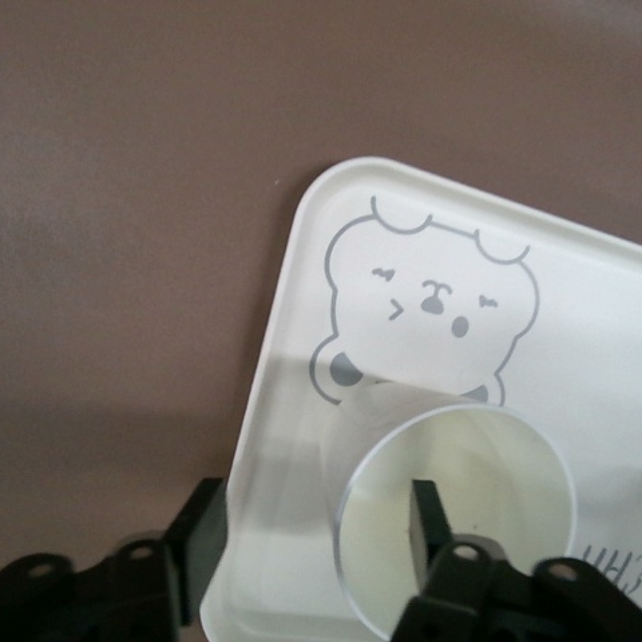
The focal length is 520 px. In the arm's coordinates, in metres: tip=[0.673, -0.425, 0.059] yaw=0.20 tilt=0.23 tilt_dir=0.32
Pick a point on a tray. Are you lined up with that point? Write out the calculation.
Tray: at (420, 280)
Where the gripper would land: (316, 522)
Offset right in the image ≈ 0.057 m
Offset up in the image ≈ 0.078 m
Image right, in the arm's axes = (cos(yaw), sin(yaw)) = (cos(0.20), sin(0.20)) = (0.980, 0.199)
Image up, in the arm's axes = (-sin(yaw), cos(yaw)) = (-0.199, 0.980)
Move = offset right · image right + offset up · image up = 0.057 · (0.980, 0.199) + 0.078 · (-0.199, 0.980) = (0.040, 0.088) m
New position = tip + move = (0.673, -0.425) + (0.040, 0.088) = (0.713, -0.337) m
Length of the move = √(0.040² + 0.088²) = 0.097 m
Lined up (within 0.02 m)? 0.097 ≥ 0.02, so no
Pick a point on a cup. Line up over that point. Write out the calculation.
Cup: at (500, 475)
Where the gripper would land: (316, 522)
Offset right in the image ≈ 0.074 m
Offset up in the image ≈ 0.002 m
Image right, in the arm's axes = (cos(yaw), sin(yaw)) = (cos(0.20), sin(0.20)) = (0.980, 0.199)
Image up, in the arm's axes = (-sin(yaw), cos(yaw)) = (-0.199, 0.980)
Move = offset right · image right + offset up · image up = 0.074 · (0.980, 0.199) + 0.002 · (-0.199, 0.980) = (0.072, 0.017) m
New position = tip + move = (0.673, -0.425) + (0.072, 0.017) = (0.745, -0.408) m
Length of the move = √(0.072² + 0.017²) = 0.074 m
Lined up before moving (within 0.02 m)? 0.074 ≥ 0.02, so no
